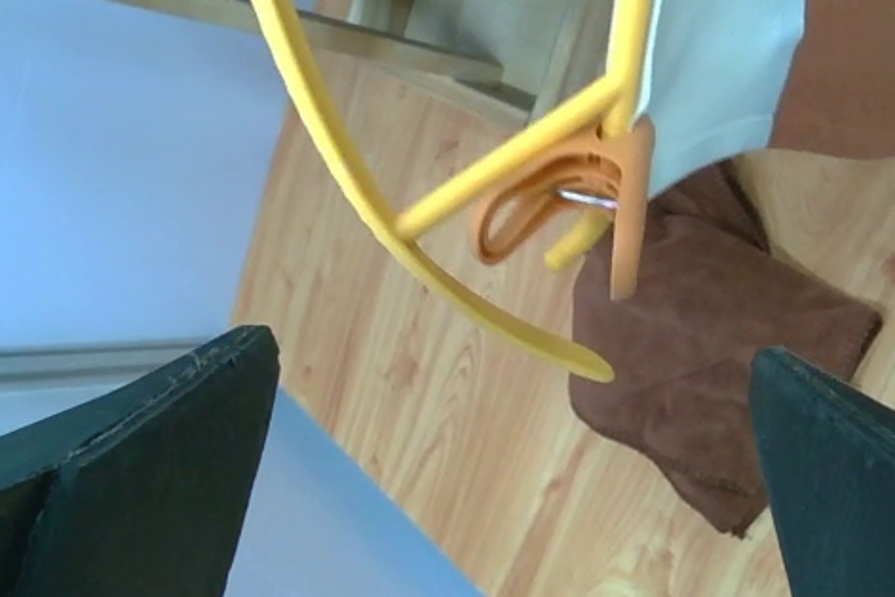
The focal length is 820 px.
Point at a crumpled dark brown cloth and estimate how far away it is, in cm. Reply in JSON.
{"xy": [700, 335], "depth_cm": 44.1}
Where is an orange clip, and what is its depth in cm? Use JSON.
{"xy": [624, 192], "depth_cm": 17.5}
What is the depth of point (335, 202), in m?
0.752
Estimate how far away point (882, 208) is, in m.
0.426
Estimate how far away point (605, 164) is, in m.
0.175
